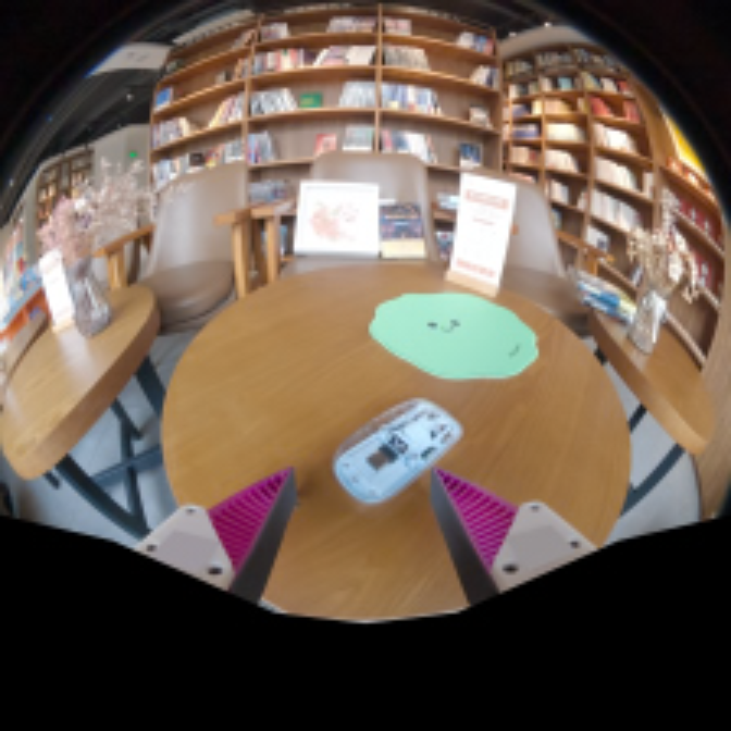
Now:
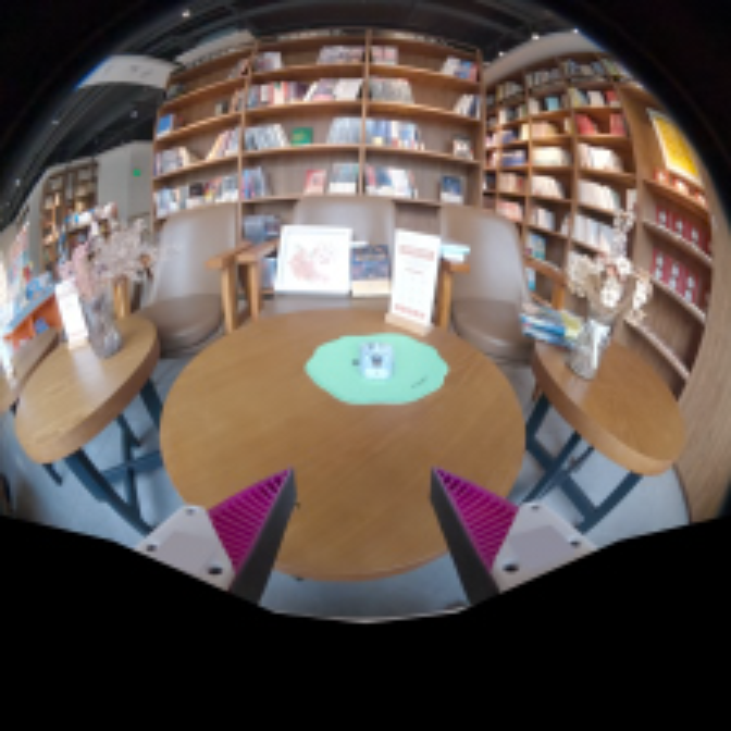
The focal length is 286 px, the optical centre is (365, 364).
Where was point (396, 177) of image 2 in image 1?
[413, 141]
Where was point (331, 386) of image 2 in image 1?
[412, 356]
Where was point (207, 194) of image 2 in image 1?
[209, 161]
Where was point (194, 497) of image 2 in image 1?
hidden
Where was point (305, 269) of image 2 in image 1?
[327, 227]
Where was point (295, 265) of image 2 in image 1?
[316, 224]
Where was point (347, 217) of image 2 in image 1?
[373, 173]
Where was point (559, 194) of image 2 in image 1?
[575, 168]
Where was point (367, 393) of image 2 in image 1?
[461, 364]
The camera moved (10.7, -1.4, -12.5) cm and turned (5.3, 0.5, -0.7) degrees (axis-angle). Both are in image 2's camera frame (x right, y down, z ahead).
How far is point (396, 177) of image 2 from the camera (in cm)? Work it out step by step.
In image 1: (413, 141)
Lens distortion: too large to triangulate
Depth ≈ 171.0 cm
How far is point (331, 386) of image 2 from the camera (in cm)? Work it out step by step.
In image 1: (412, 356)
Lens distortion: small
Corrected for the turn = (412, 356) rotated by (-5.3, -0.5, 0.7) degrees = (409, 383)
Shift in x = 409 - 331 = 78 px
Pixels from centre = 409 - 365 = 44 px
Depth = (focal length × move right - pixels from centre × move ahead) / shift = (286 × 10.7 - 44 × (-12.5)) / 78 = (3060.2 - (-550)) / 78 = 3610.2 / 78 = 46.3 cm
